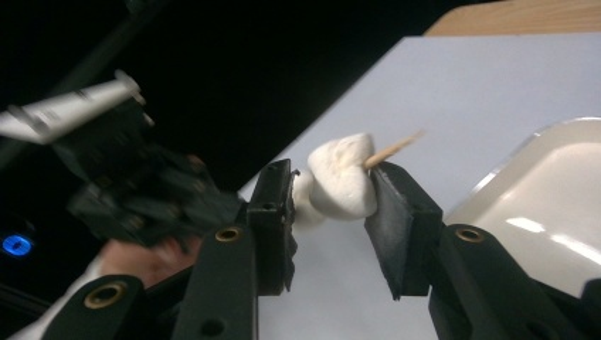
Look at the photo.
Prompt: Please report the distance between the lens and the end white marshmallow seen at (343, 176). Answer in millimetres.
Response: About 96 millimetres.

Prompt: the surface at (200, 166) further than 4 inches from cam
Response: Yes.

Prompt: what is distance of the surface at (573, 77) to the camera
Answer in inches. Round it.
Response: About 10 inches.

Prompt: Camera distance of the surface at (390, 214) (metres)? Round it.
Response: About 0.08 metres.

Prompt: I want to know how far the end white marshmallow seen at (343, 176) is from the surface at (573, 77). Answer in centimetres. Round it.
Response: About 28 centimetres.

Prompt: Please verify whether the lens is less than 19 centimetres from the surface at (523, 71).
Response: No.

